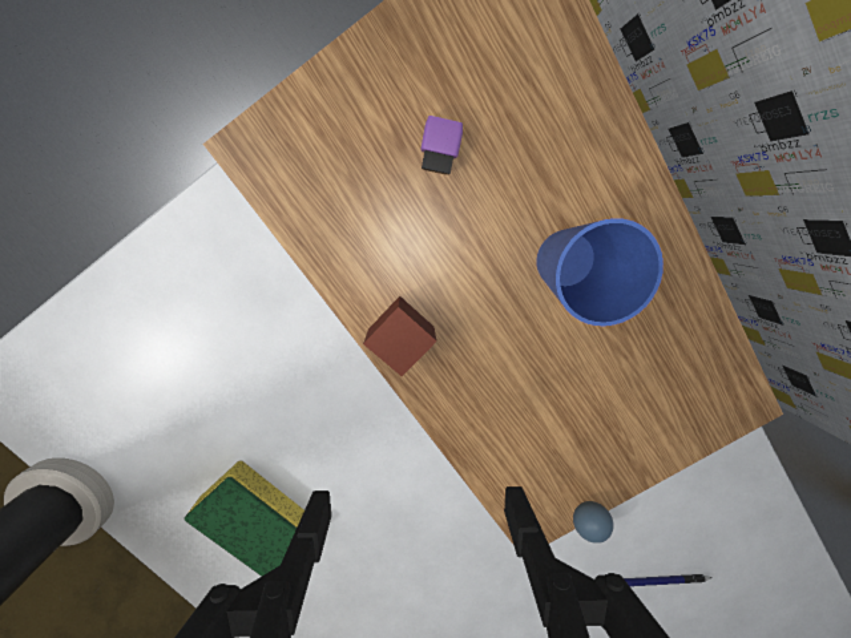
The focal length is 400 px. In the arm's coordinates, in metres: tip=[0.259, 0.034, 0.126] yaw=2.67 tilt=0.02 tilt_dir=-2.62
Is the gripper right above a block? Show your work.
Block: at (400, 336)
Spot straight below the gripper: (414, 342)
Offset right in the image: about -0.011 m
Offset up in the image: about 0.004 m
Image right, in the arm's axes = (cos(yaw), sin(yaw)) = (cos(2.67), sin(2.67)) = (-0.891, 0.454)
Image up, in the arm's axes = (-sin(yaw), cos(yaw)) = (-0.454, -0.891)
Move = offset right * image right + offset up * image up = -0.011 * (-0.891, 0.454) + 0.004 * (-0.454, -0.891) = (0.008, -0.009) m
Target = tip + move = (0.259, 0.034) + (0.008, -0.009) = (0.267, 0.025) m
Distance to move = sqrt(0.008^2 + (-0.009)^2) = 0.012 m
Lined up (within 0.02 m)? 0.012 < 0.02, so yes
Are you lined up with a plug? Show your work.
Plug: at (440, 144)
Spot straight below the gripper: (414, 342)
Offset right in the image: about 0.023 m
Offset up in the image: about 0.155 m
Image right, in the arm's axes = (cos(yaw), sin(yaw)) = (cos(2.67), sin(2.67)) = (-0.891, 0.454)
Image up, in the arm's axes = (-sin(yaw), cos(yaw)) = (-0.454, -0.891)
Move = offset right * image right + offset up * image up = 0.023 * (-0.891, 0.454) + 0.155 * (-0.454, -0.891) = (-0.091, -0.128) m
Target = tip + move = (0.259, 0.034) + (-0.091, -0.128) = (0.168, -0.094) m
Distance to move = sqrt((-0.091)^2 + (-0.128)^2) = 0.157 m
Lined up (within 0.02 m)? 0.157 >= 0.02, so no
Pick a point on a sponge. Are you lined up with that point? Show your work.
Sponge: at (246, 517)
Spot straight below the gripper: (414, 342)
Offset right in the image: about -0.164 m
Offset up in the image: about -0.180 m
Image right, in the arm's axes = (cos(yaw), sin(yaw)) = (cos(2.67), sin(2.67)) = (-0.891, 0.454)
Image up, in the arm's axes = (-sin(yaw), cos(yaw)) = (-0.454, -0.891)
Move = offset right * image right + offset up * image up = -0.164 * (-0.891, 0.454) + (-0.180) * (-0.454, -0.891) = (0.228, 0.086) m
Target = tip + move = (0.259, 0.034) + (0.228, 0.086) = (0.487, 0.120) m
Distance to move = sqrt(0.228^2 + 0.086^2) = 0.244 m
Lined up (within 0.02 m)? 0.244 >= 0.02, so no
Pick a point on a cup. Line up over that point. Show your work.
Cup: at (603, 270)
Spot straight below the gripper: (414, 342)
Offset right in the image: about 0.162 m
Offset up in the image: about 0.055 m
Image right, in the arm's axes = (cos(yaw), sin(yaw)) = (cos(2.67), sin(2.67)) = (-0.891, 0.454)
Image up, in the arm's axes = (-sin(yaw), cos(yaw)) = (-0.454, -0.891)
Move = offset right * image right + offset up * image up = 0.162 * (-0.891, 0.454) + 0.055 * (-0.454, -0.891) = (-0.169, 0.025) m
Target = tip + move = (0.259, 0.034) + (-0.169, 0.025) = (0.090, 0.059) m
Distance to move = sqrt((-0.169)^2 + 0.025^2) = 0.171 m
Lined up before the move (within 0.02 m)? 0.171 >= 0.02, so no
